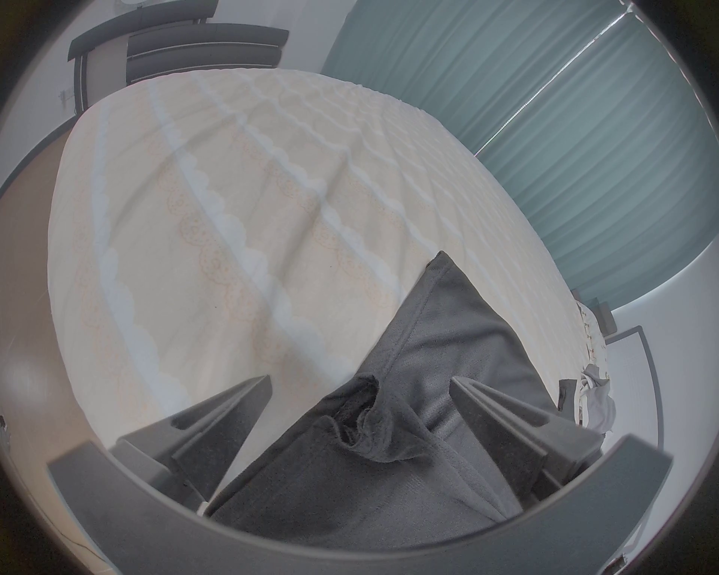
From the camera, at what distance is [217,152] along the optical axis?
0.123m

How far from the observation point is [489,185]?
584mm

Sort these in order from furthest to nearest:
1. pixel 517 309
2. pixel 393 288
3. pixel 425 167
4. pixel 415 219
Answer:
pixel 425 167, pixel 517 309, pixel 415 219, pixel 393 288

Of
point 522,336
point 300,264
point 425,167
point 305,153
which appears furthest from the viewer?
point 425,167

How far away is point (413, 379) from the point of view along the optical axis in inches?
4.68

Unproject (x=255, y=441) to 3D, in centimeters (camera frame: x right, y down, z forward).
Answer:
(-4.9, 7.3, 7.1)

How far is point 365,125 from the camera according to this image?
0.286 metres

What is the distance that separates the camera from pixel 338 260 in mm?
138

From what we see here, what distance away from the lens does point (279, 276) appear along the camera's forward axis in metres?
0.111

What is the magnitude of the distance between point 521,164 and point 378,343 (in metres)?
1.580

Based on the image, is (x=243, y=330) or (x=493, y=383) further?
(x=493, y=383)

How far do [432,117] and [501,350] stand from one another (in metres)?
1.264

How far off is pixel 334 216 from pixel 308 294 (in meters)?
0.073

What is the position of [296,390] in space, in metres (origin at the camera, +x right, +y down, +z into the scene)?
(-0.032, 0.053, 0.092)

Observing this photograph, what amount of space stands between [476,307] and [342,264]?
14.3 cm

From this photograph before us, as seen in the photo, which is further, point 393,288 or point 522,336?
point 522,336

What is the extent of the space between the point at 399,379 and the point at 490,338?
121 millimetres

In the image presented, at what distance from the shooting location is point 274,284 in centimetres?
10.8

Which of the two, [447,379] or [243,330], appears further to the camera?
[447,379]

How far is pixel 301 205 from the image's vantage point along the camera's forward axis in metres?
0.139

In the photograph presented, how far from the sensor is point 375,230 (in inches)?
6.64

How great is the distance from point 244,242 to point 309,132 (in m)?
0.187

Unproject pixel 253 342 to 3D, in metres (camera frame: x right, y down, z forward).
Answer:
(-0.054, 0.028, 0.091)
